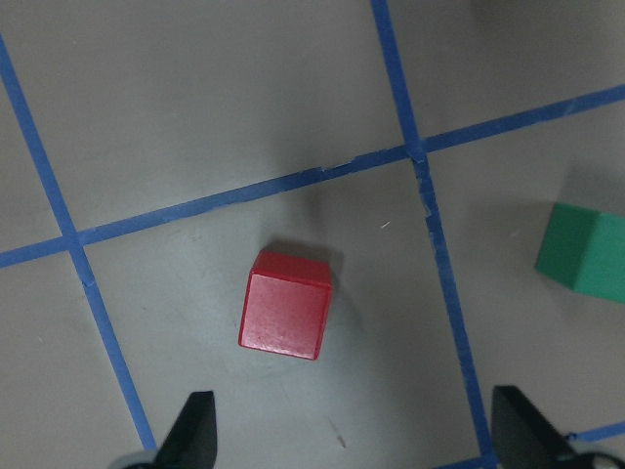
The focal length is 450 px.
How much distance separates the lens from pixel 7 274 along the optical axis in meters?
0.309

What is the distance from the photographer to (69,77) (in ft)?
0.934

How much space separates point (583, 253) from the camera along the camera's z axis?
0.261 m

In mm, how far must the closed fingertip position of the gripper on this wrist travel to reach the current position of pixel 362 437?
198

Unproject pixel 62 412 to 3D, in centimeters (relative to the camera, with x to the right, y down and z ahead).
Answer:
(-18.5, 12.9, 32.9)

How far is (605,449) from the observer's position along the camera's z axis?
1.113 ft

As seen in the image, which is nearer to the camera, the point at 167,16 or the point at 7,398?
the point at 167,16

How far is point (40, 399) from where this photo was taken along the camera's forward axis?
1.073 ft

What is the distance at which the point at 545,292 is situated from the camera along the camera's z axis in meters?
0.315

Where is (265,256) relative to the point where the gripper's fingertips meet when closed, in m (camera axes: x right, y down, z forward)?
(-0.045, -0.044, 0.133)

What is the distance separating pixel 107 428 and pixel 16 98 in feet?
0.776

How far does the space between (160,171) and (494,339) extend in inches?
10.11

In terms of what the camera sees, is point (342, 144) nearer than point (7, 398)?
Yes

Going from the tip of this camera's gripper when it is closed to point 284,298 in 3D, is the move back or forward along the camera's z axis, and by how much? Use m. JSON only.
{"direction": "forward", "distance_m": 0.099}

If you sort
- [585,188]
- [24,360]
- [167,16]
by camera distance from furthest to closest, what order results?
[24,360] > [585,188] > [167,16]

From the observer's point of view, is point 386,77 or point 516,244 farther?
point 516,244

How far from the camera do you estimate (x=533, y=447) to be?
0.384 feet

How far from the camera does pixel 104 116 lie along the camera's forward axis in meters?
0.289

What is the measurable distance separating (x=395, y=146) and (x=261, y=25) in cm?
11.3

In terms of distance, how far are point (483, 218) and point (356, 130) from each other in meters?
0.104

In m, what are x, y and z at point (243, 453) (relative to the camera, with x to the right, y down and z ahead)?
(-0.053, 0.162, 0.337)

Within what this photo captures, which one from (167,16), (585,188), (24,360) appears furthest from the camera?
(24,360)

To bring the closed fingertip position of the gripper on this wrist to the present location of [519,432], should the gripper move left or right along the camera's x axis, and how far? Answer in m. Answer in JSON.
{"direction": "right", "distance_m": 0.044}

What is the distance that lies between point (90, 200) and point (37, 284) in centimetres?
7.1

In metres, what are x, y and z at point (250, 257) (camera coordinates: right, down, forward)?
(-0.044, 0.014, 0.308)

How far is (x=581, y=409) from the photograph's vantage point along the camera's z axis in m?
0.332

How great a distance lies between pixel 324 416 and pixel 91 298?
0.608 feet
